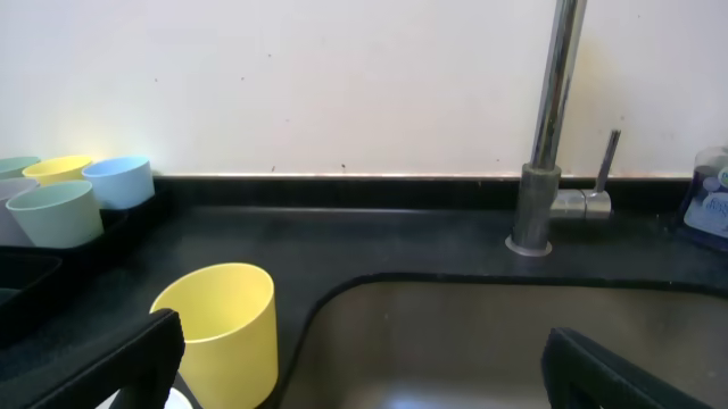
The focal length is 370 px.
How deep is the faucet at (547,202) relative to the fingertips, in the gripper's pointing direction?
Around 27.2 centimeters forward.
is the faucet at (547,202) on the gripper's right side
yep
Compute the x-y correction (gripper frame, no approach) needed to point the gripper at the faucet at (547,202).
You'd move 18.5 centimeters right and 9.9 centimeters down.
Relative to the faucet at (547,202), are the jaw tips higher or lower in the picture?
The jaw tips are lower in the picture.
